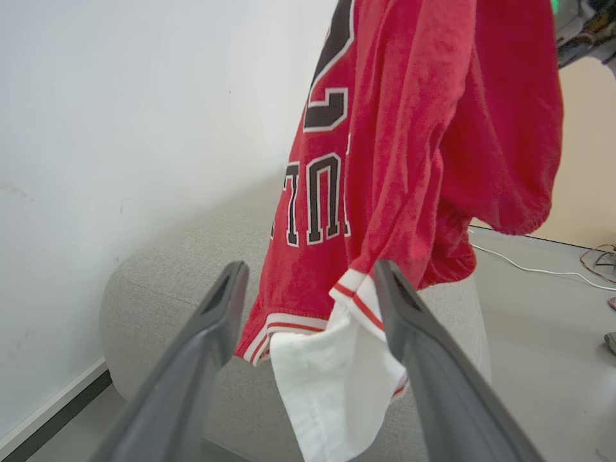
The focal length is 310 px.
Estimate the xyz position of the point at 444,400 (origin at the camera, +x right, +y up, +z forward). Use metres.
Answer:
(0.028, -0.035, 0.062)

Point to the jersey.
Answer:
[406, 161]

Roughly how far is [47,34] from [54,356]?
0.495m

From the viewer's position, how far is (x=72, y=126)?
0.464m

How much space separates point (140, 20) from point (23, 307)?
0.504 metres

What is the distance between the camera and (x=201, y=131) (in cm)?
72.7

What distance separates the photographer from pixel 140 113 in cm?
57.0

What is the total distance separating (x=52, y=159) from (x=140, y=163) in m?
0.158

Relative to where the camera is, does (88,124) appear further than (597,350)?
No

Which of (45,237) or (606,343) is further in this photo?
(606,343)

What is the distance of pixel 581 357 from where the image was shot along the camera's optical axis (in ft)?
2.470

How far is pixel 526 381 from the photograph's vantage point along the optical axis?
0.660 metres

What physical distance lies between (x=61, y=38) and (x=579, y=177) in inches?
60.00

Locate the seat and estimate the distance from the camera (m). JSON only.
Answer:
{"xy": [161, 289], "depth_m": 0.434}

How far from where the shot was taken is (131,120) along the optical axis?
1.822 ft

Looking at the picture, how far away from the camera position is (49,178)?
0.447 metres

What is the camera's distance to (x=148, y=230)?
0.643 metres

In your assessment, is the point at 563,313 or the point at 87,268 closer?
the point at 87,268

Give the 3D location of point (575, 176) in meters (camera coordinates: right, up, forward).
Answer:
(0.975, 0.201, 1.128)
